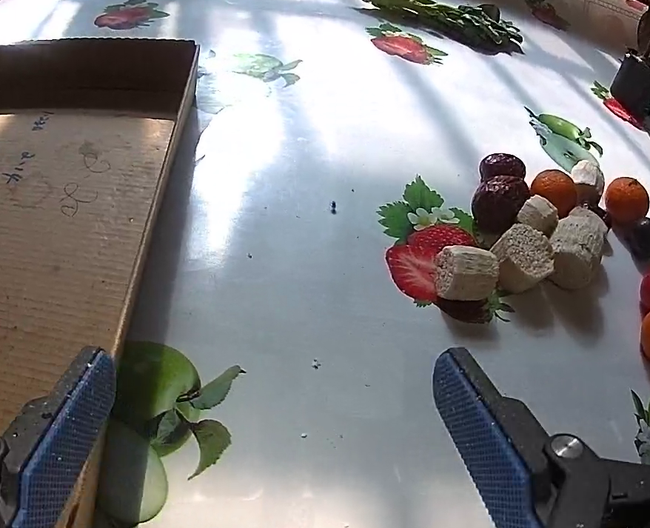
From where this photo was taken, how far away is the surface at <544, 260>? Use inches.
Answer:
~8.2 in
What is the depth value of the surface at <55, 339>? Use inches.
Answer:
~6.2 in
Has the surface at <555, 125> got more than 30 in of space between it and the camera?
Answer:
Nope
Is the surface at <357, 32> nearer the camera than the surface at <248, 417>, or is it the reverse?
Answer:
The surface at <248, 417>
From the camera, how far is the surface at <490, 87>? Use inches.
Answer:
~14.2 in
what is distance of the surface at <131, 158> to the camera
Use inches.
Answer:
~9.1 in
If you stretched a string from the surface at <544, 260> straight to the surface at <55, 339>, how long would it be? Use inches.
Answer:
~8.8 in
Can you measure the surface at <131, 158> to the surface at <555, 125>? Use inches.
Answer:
~13.1 in
